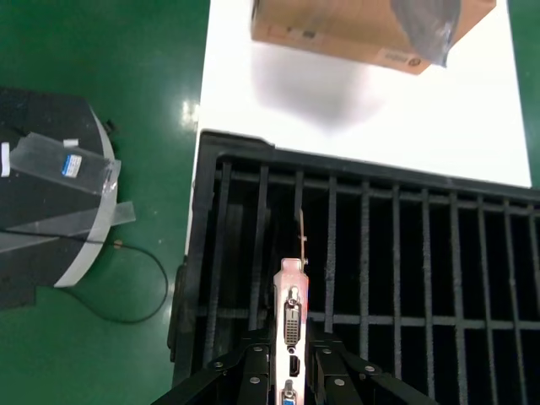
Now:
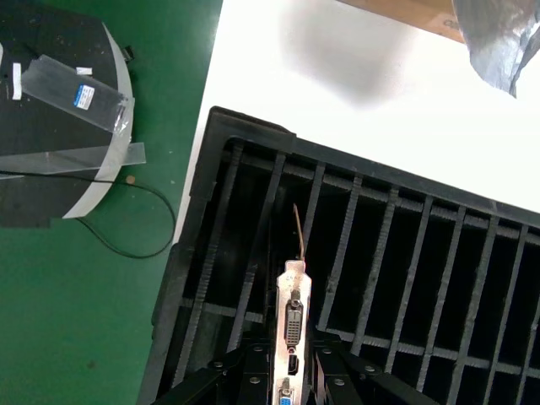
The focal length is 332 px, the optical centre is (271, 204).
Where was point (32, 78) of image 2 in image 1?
[20, 154]
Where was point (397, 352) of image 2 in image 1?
[402, 326]
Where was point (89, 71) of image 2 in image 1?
[76, 142]
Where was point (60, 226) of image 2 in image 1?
[47, 301]
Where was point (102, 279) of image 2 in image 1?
[95, 351]
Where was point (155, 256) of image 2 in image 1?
[150, 319]
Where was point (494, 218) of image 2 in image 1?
[453, 192]
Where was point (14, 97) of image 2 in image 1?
[3, 174]
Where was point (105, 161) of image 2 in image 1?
[95, 223]
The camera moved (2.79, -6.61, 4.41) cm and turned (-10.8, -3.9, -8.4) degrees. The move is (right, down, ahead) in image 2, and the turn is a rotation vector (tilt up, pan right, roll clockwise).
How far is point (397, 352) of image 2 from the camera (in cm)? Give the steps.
Match in image 1: (402, 326)
Lens distortion: small
Corrected for the turn = (402, 326) rotated by (10.8, 3.9, 8.4) degrees = (406, 280)
Parallax in y = 280 - 352 = -72 px
Pixels from centre = 280 - 204 = 76 px
Depth = (focal length * move down - pixels from centre * move ahead) / parallax = (332 * (-6.61) - 76 * 4.41) / (-72) = (-2194.52 - 335.16) / (-72) = -2529.68 / (-72) = 35.1 cm
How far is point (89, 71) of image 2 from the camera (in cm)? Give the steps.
Match in image 1: (76, 142)
Lens distortion: small
Corrected for the turn = (76, 142) rotated by (10.8, 3.9, 8.4) degrees = (110, 50)
Parallax in x = 110 - 89 = 21 px
Pixels from centre = 110 - 271 = -161 px
Depth = (focal length * move right - pixels from centre * move ahead) / parallax = (332 * 2.79 - (-161) * 4.41) / 21 = (926.28 - (-710.01)) / 21 = 1636.29 / 21 = 77.9 cm
